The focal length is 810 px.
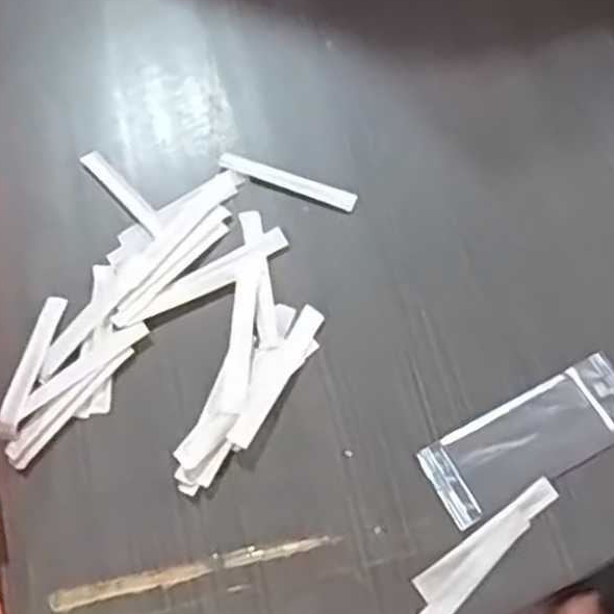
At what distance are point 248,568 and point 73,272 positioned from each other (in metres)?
0.21

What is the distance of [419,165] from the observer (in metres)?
0.51

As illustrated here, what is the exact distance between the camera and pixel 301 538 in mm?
439

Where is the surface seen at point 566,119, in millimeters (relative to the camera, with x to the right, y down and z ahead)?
(169, -123, 530)

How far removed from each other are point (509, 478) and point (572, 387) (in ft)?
0.21

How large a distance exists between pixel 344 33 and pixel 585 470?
32.6cm

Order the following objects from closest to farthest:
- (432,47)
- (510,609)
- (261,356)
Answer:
1. (510,609)
2. (261,356)
3. (432,47)

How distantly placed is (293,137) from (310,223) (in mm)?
65

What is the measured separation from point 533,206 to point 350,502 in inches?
8.34

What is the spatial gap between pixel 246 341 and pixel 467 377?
130mm

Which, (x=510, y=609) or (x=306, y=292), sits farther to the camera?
(x=306, y=292)

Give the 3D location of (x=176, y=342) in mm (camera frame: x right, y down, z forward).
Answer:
(-77, 21, 475)

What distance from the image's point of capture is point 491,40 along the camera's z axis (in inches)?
22.23

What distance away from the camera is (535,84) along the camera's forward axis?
0.54 meters

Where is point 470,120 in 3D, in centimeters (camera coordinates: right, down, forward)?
(10.6, -12.2, 52.7)

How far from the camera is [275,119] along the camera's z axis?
0.54 meters

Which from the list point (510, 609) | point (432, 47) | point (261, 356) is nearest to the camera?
point (510, 609)

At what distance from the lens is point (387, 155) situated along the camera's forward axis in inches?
20.38

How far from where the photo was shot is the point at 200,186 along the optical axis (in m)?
0.52

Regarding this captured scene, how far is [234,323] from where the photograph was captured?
47.4cm

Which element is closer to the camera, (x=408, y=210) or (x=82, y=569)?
(x=82, y=569)

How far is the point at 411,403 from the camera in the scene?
1.520 feet

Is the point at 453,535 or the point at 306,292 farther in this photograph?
the point at 306,292
